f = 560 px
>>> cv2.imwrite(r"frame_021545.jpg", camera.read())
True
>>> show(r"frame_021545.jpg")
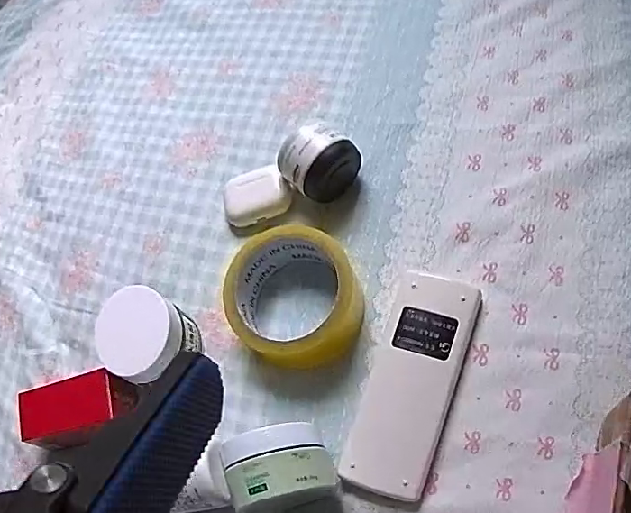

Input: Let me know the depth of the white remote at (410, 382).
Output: 35.4 centimeters
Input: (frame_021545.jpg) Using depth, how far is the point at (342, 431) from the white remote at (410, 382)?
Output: 6.1 centimeters
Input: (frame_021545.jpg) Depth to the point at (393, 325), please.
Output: 37.2 centimeters
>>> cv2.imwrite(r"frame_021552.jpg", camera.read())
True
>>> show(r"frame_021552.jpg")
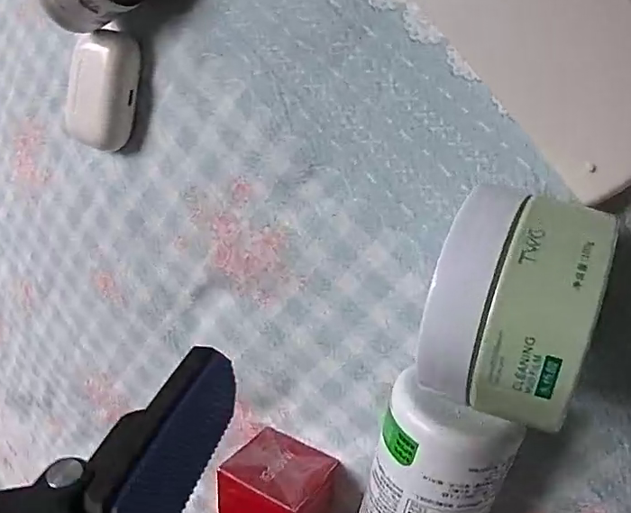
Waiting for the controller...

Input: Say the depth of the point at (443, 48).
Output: 18.0 centimeters
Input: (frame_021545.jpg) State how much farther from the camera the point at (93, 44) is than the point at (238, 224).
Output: 17.3 centimeters
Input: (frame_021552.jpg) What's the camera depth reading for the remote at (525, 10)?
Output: 15.0 centimeters
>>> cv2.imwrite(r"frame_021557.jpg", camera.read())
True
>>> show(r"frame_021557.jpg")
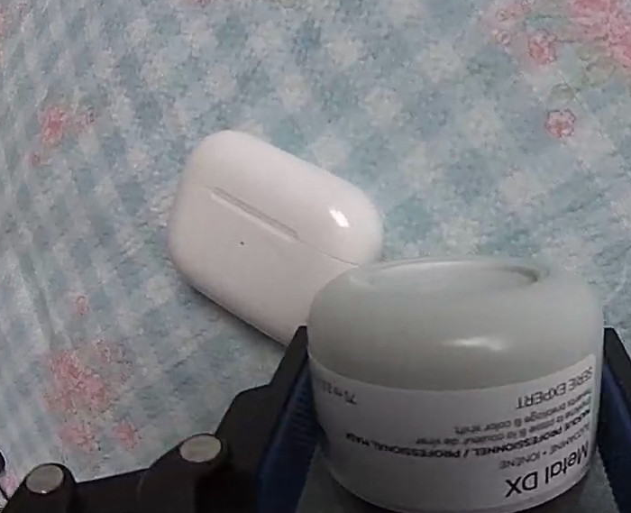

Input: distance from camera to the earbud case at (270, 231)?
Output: 12.8 centimeters
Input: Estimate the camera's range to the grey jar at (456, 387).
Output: 7.6 centimeters
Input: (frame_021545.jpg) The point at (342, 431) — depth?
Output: 37.0 centimeters
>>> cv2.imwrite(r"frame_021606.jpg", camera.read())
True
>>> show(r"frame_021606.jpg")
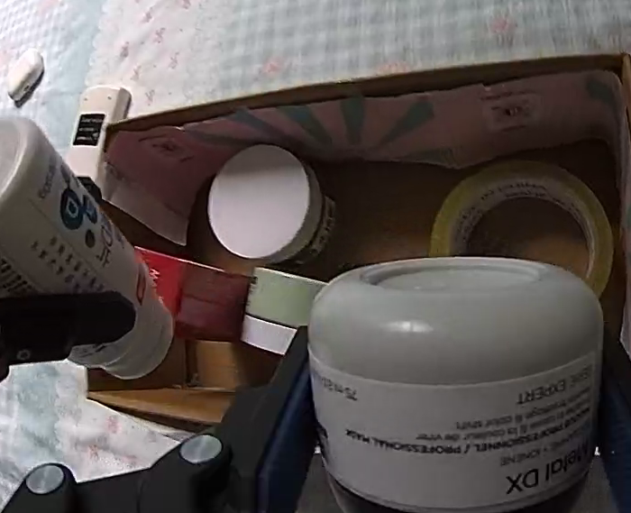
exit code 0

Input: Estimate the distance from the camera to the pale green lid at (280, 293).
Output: 30.0 centimeters
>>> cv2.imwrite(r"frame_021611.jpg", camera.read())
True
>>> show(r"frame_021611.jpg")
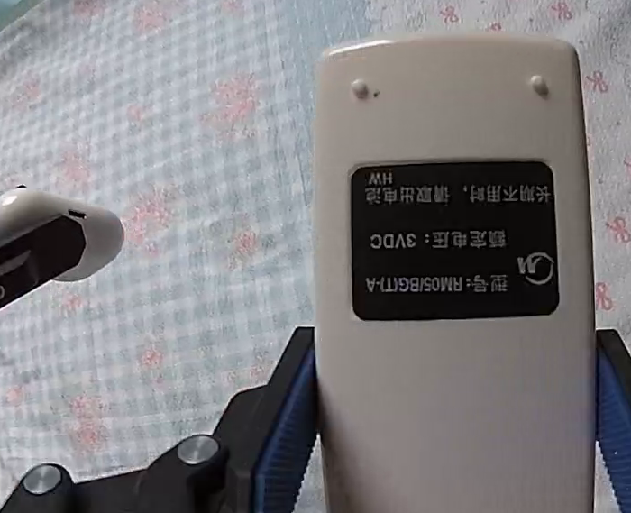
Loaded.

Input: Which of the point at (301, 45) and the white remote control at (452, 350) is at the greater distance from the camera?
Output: the point at (301, 45)
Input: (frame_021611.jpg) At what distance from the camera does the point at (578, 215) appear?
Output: 9.5 centimeters
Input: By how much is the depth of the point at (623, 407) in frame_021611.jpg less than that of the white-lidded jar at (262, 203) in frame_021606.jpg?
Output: 24.3 centimeters
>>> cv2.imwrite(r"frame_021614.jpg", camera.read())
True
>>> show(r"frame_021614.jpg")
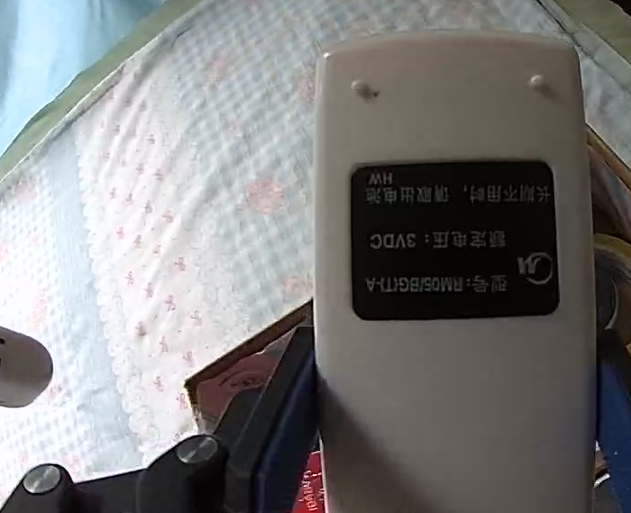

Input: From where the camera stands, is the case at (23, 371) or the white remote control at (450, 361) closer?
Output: the white remote control
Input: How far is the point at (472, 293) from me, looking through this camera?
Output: 9.7 centimeters
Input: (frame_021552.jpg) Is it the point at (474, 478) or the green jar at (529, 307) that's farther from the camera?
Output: the point at (474, 478)
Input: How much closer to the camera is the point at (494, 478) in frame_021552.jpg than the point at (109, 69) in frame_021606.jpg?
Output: 32.5 centimeters
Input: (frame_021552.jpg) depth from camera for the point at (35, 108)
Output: 29.7 centimeters
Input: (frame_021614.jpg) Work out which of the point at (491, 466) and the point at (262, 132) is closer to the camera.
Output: the point at (491, 466)
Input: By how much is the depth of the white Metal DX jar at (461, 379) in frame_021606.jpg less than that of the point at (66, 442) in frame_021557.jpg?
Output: 12.3 centimeters
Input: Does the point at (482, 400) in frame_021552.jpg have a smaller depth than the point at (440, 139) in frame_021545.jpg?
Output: yep
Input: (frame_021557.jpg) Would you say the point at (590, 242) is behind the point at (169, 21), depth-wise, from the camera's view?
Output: nope
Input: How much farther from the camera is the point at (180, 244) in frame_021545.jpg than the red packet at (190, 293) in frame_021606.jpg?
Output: 17.3 centimeters
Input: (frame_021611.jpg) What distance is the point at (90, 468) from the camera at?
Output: 36.9 centimeters
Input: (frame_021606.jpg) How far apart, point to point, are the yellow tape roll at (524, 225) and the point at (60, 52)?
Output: 51.8 centimeters
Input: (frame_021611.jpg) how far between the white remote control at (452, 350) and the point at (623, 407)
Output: 3.3 centimeters
